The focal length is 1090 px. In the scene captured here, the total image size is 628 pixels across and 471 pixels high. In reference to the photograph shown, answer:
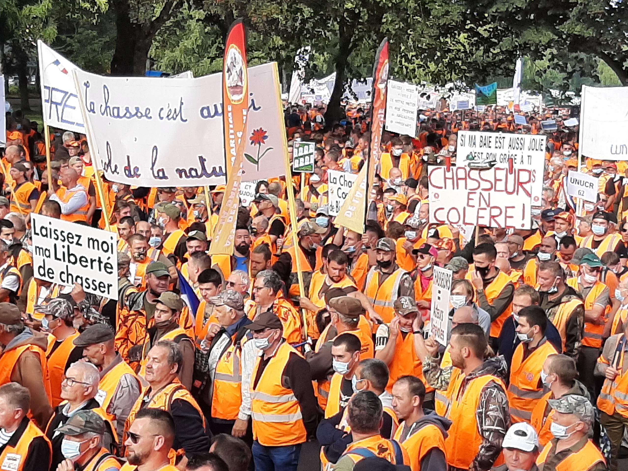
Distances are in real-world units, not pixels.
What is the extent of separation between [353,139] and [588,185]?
13.9 m

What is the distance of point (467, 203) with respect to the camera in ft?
35.8

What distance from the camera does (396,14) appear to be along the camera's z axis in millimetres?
30846

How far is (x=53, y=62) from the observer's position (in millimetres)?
12902

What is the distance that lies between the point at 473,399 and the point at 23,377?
300 cm

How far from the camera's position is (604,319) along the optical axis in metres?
10.5

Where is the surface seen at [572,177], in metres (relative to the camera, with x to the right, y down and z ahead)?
(3.60, -0.81, 15.50)

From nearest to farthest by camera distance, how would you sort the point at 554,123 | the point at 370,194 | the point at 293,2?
the point at 370,194 < the point at 293,2 < the point at 554,123

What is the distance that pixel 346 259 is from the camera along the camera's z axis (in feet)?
33.4

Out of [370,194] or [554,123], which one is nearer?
[370,194]

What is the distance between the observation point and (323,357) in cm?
866

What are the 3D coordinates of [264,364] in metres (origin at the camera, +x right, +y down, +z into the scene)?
(-0.36, 0.92, 7.74)

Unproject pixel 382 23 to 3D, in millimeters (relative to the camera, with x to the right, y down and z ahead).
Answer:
(1929, -6029, 31573)

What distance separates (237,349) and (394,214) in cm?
693

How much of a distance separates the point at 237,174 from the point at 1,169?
7.04m

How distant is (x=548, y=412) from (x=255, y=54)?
1106 inches

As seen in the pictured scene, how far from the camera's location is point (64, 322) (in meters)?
8.29

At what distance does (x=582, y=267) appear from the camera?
36.4 ft

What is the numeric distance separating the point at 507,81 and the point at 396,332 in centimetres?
5779

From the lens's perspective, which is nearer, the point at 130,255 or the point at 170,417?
the point at 170,417

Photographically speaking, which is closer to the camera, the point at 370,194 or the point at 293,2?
the point at 370,194

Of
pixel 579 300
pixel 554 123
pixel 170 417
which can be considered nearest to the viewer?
pixel 170 417

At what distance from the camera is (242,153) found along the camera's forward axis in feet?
34.4
